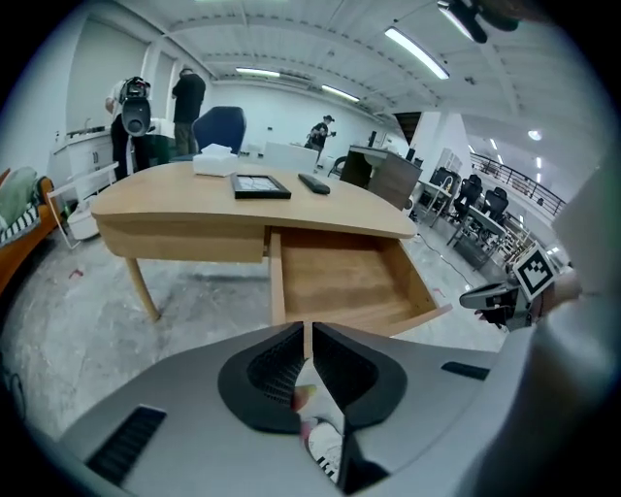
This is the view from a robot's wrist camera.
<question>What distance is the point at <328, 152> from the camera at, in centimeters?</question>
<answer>approximately 441.4 cm</answer>
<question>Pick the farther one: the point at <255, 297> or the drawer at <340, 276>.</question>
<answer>the point at <255, 297></answer>
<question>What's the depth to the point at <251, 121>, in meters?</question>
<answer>approximately 3.531 m</answer>
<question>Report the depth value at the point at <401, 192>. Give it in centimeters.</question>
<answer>approximately 123.4 cm</answer>
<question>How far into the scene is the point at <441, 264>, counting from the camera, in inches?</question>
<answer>approximately 51.2 in</answer>
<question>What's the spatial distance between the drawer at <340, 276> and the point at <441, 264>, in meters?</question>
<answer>approximately 1.724 m</answer>
